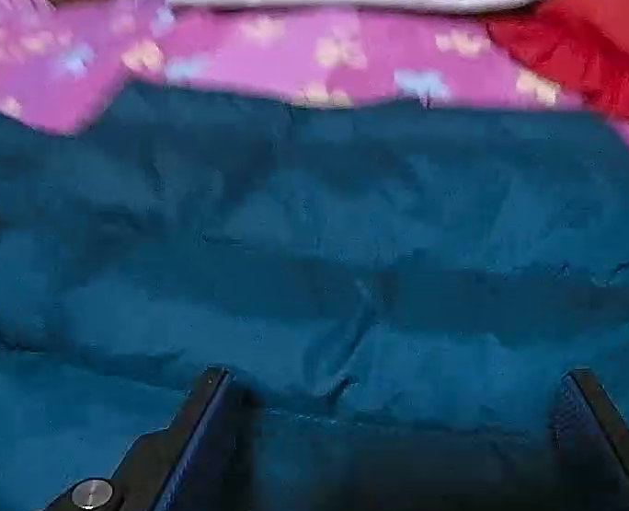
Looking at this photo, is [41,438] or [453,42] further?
[453,42]

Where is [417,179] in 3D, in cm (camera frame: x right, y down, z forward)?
(3.6, -2.7, 19.9)

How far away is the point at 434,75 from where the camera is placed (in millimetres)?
411

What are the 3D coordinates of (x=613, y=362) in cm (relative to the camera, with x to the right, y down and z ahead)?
(8.3, 3.1, 14.2)

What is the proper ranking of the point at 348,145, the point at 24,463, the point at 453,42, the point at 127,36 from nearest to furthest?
the point at 24,463 → the point at 348,145 → the point at 453,42 → the point at 127,36

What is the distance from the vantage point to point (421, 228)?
18.4 centimetres

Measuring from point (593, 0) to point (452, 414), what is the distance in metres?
0.389

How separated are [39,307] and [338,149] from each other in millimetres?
124

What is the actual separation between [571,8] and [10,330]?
0.436m

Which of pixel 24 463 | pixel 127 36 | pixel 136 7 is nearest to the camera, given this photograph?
pixel 24 463

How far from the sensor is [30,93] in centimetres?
46.3

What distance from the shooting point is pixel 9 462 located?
13.1 cm

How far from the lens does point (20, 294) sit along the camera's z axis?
0.555 feet

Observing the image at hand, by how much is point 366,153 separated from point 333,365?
3.75 inches

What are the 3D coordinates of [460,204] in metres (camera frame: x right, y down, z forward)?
(0.050, -0.017, 0.190)

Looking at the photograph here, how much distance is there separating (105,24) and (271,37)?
0.211m

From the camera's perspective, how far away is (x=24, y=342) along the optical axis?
0.531ft

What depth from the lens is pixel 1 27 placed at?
0.619 meters

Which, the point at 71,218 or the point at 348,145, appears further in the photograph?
the point at 348,145

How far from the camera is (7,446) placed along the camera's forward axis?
134 millimetres

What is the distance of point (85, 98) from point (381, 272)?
0.371 metres

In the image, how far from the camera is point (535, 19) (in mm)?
421

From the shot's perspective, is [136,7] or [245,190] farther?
[136,7]
